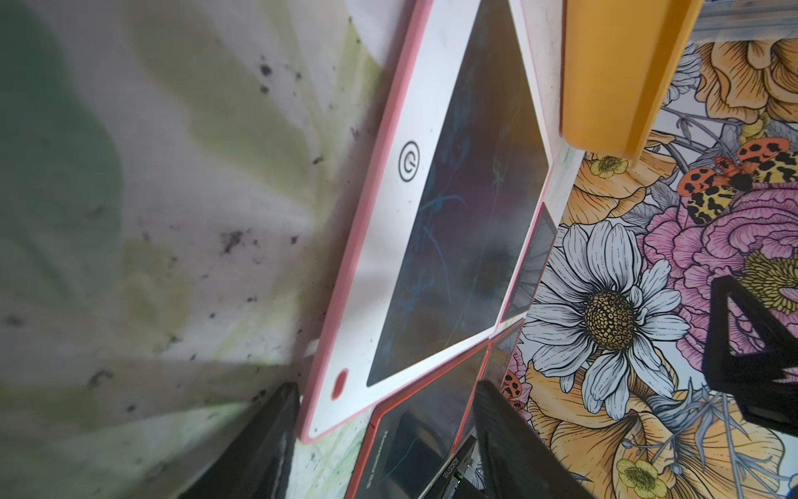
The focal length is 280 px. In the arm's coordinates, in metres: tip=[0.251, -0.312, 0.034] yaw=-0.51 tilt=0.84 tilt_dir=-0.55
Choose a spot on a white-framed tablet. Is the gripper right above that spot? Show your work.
White-framed tablet: at (458, 175)
Spot straight below the gripper: (354, 367)
Offset right in the picture ≈ 0.070 m
Offset up in the picture ≈ 0.053 m
Picture right, in the arm's axes = (cos(yaw), sin(yaw)) = (cos(-0.51), sin(-0.51)) = (0.873, -0.488)
Picture up, in the arm's axes = (-sin(yaw), cos(yaw)) = (0.488, 0.873)
Move = offset right × picture right + offset up × picture up = 0.070 × (0.873, -0.488) + 0.053 × (0.488, 0.873) = (0.087, 0.012) m
New position = tip + move = (0.251, -0.312) + (0.087, 0.012) = (0.338, -0.300) m
Length of the move = √(0.087² + 0.012²) = 0.088 m
Lined up (within 0.02 m)? 0.088 ≥ 0.02, so no
